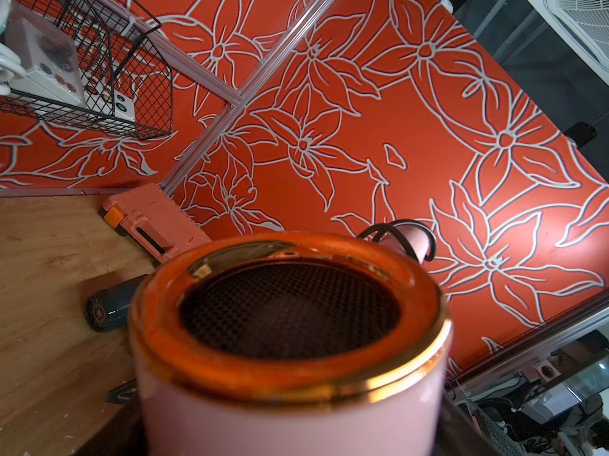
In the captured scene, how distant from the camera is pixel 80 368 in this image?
0.398 meters

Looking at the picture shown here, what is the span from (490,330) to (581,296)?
8.44 inches

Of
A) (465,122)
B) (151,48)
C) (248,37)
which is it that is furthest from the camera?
(465,122)

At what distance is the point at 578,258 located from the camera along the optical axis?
0.671 metres

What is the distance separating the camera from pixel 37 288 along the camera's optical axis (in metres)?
0.412

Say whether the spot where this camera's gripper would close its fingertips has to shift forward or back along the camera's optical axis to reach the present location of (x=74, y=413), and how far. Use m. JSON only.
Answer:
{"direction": "forward", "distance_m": 0.266}

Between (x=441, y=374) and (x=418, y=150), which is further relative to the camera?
(x=418, y=150)

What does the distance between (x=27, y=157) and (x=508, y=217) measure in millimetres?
1092

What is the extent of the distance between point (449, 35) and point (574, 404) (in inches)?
36.39

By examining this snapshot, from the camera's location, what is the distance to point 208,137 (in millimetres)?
821

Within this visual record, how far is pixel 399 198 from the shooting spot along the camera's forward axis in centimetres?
74.0

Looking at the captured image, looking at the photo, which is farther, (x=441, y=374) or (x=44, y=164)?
(x=44, y=164)

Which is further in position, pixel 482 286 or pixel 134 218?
pixel 482 286

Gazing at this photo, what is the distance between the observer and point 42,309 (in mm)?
401

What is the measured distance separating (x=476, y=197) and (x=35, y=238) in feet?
3.260

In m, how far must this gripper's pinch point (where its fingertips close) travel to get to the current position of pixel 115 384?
0.499

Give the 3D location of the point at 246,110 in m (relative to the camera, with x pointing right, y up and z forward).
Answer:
(-0.188, 0.356, 0.804)

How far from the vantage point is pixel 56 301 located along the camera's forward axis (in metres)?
0.423

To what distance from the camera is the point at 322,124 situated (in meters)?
0.758

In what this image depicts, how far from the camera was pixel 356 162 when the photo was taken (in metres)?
0.752

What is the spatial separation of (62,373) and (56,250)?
22.2 cm

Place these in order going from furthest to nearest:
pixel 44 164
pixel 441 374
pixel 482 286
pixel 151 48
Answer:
pixel 482 286
pixel 44 164
pixel 151 48
pixel 441 374

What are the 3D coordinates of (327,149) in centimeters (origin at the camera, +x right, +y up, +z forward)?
(6.6, 22.2, 76.5)

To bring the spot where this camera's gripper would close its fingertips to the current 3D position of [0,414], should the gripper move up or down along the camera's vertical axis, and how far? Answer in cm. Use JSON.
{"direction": "down", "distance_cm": 17.4}

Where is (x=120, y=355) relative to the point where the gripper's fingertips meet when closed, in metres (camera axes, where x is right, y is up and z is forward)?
(-0.332, -0.171, 0.358)

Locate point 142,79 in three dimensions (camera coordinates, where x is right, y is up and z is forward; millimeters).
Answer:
(-337, 289, 501)

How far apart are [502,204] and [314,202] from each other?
0.488 metres
